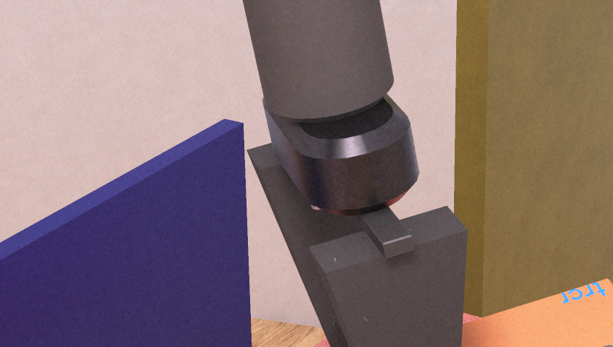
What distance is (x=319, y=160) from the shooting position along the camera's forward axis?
1.784 ft

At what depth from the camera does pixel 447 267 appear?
0.549m

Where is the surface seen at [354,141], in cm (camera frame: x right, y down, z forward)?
(1.5, -1.0, 54.2)

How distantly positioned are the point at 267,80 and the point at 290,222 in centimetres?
8.3

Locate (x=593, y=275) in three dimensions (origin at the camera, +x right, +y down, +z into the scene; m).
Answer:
(0.331, 0.118, 1.974)

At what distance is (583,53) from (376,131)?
51.37 inches

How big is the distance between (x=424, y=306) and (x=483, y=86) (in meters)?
1.089

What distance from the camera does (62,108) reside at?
122.58 inches

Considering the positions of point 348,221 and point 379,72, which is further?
point 348,221

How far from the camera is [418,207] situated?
9.696 feet

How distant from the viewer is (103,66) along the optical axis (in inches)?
120.19

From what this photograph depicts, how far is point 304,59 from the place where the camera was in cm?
54.4

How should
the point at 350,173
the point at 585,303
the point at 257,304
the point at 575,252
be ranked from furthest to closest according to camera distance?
the point at 257,304 > the point at 575,252 > the point at 585,303 > the point at 350,173

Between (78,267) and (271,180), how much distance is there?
0.709 m

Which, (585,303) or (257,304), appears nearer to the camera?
(585,303)

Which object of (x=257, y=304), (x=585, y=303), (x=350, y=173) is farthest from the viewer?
(x=257, y=304)

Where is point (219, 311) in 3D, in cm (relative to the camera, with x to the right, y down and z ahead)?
(-7.6, 12.0, 148.9)

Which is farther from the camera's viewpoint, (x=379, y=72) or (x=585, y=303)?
(x=585, y=303)

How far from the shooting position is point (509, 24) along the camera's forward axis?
5.389ft

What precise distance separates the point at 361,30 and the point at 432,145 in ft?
7.759

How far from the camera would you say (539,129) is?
1.755 m

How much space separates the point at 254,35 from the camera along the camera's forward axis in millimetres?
554

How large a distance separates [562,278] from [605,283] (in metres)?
1.270
